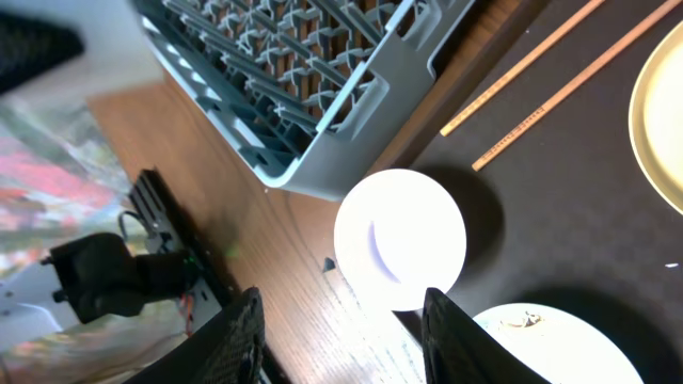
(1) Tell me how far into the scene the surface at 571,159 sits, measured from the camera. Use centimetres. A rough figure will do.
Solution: 27 centimetres.
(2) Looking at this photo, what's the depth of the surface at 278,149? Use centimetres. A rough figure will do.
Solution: 39 centimetres.
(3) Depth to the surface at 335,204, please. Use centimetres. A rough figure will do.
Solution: 39 centimetres.
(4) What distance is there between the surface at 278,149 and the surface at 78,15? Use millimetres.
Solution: 224 millimetres.
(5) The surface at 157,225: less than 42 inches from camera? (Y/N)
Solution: Y.
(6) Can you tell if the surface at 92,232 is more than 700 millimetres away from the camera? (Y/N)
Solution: Y.
